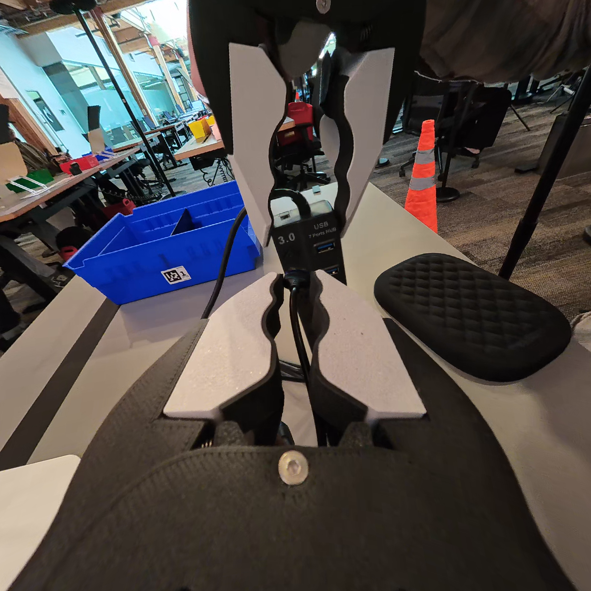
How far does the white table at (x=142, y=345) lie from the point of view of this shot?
36.3 cm

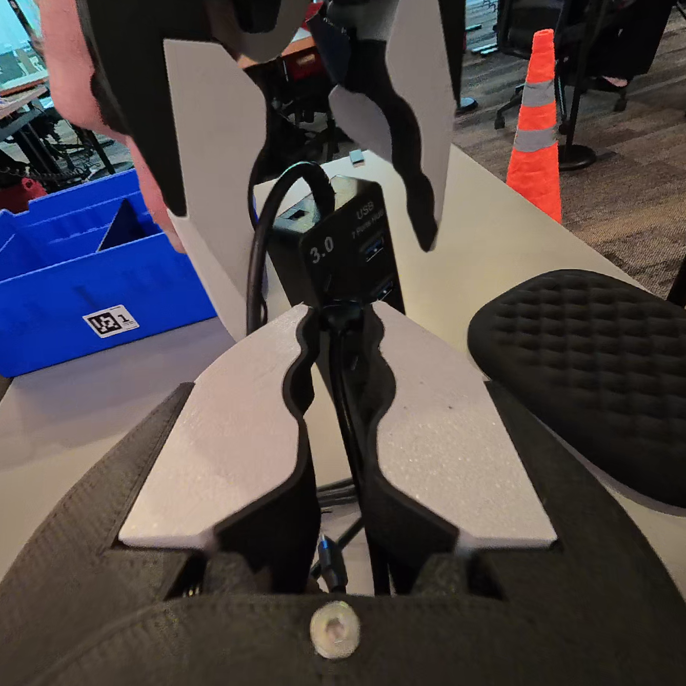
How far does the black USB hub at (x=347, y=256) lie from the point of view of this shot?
15.5 cm

